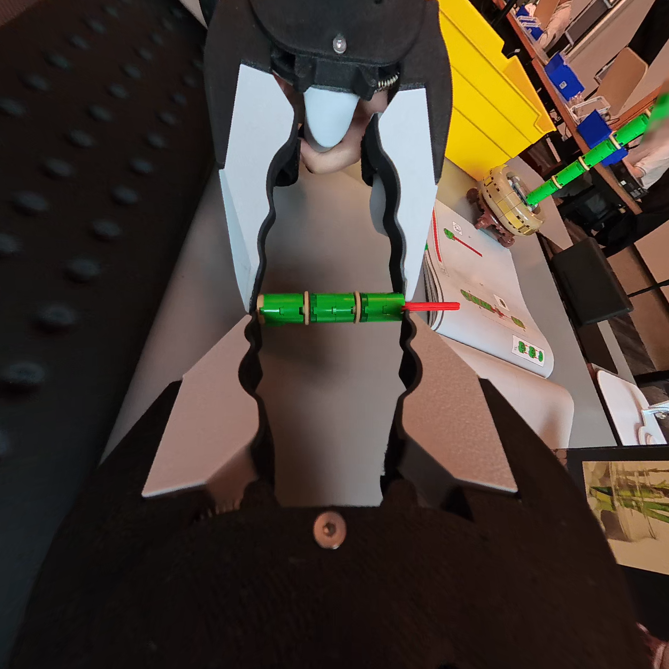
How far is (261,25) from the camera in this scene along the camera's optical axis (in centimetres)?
11.0

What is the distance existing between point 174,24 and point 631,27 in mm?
7853

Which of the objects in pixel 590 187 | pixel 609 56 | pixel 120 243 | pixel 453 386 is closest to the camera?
pixel 453 386

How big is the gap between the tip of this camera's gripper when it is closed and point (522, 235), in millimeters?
330

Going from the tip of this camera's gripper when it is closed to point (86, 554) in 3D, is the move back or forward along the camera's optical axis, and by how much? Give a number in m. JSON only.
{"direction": "back", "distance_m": 0.103}

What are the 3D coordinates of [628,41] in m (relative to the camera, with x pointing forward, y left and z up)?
(4.466, -4.671, 4.660)

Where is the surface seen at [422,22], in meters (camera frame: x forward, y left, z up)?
(0.117, -0.037, 0.131)

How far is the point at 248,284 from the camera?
0.444ft

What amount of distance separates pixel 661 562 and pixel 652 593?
0.68 inches

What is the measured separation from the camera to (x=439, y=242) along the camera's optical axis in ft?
0.994

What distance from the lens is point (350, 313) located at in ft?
0.473

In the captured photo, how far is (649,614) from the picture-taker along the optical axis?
15.0 cm

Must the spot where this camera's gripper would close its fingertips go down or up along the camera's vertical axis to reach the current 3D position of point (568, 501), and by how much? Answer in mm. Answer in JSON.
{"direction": "down", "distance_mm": 48}

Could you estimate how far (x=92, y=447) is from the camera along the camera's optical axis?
0.315 feet

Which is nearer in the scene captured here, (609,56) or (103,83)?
(103,83)

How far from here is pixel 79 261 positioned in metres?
0.109

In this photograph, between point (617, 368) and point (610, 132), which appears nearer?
point (617, 368)

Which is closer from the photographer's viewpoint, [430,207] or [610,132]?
[430,207]

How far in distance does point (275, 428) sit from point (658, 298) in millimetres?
7281

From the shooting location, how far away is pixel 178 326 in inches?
5.44

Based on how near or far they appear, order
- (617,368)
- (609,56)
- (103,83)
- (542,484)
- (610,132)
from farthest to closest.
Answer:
(609,56), (610,132), (617,368), (103,83), (542,484)

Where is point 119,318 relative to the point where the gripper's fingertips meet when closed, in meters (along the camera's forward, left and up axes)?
(-0.043, 0.083, -0.007)

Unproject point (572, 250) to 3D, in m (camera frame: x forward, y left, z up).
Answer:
(0.456, -0.387, 0.136)

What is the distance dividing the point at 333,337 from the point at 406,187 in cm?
9.5

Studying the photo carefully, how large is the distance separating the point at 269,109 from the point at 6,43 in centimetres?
12.7

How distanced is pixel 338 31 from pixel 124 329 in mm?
147

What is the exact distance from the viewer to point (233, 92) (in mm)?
115
